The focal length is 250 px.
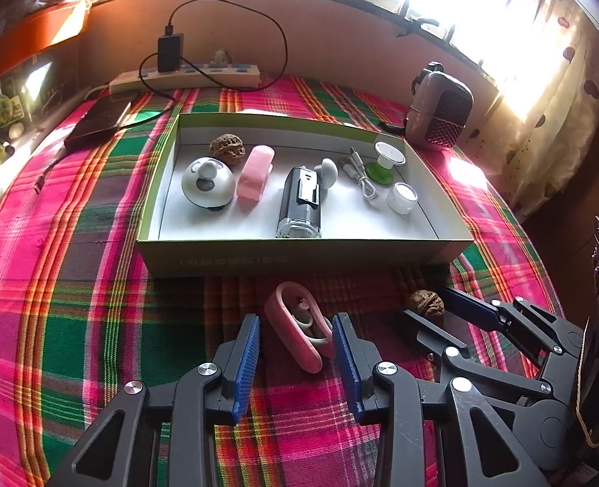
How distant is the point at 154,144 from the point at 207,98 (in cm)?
13.3

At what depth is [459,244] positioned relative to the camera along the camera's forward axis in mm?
174

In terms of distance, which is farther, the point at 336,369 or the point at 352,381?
the point at 336,369

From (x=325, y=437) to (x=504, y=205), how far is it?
1.551 ft

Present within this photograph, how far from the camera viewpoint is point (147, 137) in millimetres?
216

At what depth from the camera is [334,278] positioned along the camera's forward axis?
0.539 ft

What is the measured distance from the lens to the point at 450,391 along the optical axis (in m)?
0.060

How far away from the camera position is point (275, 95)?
345 mm

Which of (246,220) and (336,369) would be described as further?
(246,220)

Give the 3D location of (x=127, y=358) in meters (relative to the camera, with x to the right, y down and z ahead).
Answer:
(-0.092, 0.060, 0.102)

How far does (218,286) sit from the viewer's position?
0.142 m

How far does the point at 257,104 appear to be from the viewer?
309 mm

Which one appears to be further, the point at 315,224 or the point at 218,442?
the point at 315,224

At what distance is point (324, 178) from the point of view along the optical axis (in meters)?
0.201

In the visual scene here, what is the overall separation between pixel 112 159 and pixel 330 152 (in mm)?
225

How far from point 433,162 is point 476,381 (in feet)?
1.135

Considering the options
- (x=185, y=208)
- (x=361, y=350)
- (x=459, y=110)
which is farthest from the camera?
(x=459, y=110)

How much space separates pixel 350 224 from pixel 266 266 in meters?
0.085

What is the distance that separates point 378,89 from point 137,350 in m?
0.638

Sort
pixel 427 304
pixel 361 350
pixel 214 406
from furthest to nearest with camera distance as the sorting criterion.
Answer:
pixel 427 304, pixel 361 350, pixel 214 406

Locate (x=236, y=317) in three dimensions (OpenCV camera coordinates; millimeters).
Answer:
(-35, 41, 134)

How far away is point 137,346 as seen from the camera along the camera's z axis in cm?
10.8

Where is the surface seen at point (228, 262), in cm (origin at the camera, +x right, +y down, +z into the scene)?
(-3.8, 1.0, 13.3)
